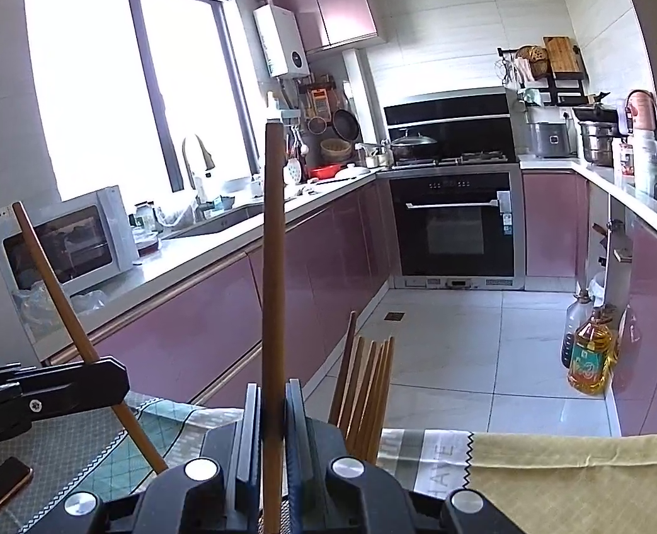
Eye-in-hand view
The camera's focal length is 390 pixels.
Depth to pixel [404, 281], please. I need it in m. about 2.57 m
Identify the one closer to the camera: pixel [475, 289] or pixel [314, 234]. pixel [314, 234]
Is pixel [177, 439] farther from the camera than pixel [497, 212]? no
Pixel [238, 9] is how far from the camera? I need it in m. about 2.09 m
